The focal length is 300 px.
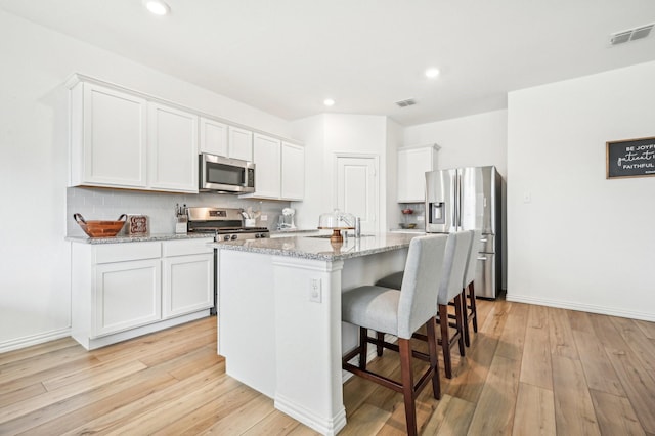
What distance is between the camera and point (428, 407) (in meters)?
1.65

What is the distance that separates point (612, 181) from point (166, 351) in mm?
4621

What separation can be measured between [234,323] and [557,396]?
1.97 m

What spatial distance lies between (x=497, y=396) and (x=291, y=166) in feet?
12.1

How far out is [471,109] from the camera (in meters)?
4.40

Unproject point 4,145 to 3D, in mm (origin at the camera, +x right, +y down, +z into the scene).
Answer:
(-2529, -565, 2355)

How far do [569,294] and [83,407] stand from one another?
4.47 meters

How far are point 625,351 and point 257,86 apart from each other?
433 centimetres

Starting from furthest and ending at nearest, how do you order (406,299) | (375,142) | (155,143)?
(375,142) → (155,143) → (406,299)

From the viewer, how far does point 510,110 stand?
3.80 m

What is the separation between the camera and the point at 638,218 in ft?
10.2

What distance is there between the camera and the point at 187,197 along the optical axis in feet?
11.6

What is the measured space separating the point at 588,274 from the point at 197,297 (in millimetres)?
4220

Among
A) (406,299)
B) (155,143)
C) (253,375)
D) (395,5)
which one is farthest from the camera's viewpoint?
(155,143)

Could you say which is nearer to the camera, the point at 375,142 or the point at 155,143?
the point at 155,143

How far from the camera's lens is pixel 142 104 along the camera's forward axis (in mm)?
2857

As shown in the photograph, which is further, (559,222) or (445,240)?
(559,222)

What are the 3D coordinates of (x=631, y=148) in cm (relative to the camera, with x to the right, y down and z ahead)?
(317, -72, 313)

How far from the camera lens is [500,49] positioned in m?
2.86

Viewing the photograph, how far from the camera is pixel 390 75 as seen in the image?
133 inches

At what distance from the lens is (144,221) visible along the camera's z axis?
311 centimetres

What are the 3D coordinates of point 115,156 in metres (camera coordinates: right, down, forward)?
(-1.89, -0.55, 2.67)
